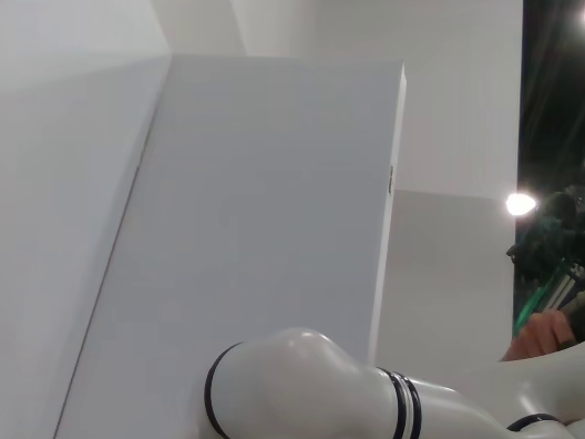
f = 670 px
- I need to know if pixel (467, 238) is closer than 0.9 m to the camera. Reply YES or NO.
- NO
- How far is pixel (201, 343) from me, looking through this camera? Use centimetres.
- 92.1 cm
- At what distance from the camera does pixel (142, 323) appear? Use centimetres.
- 94.4 cm
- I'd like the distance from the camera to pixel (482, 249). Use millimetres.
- 2096 mm
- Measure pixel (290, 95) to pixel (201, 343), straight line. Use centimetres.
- 42.8 cm
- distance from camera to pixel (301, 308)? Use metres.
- 0.929 m
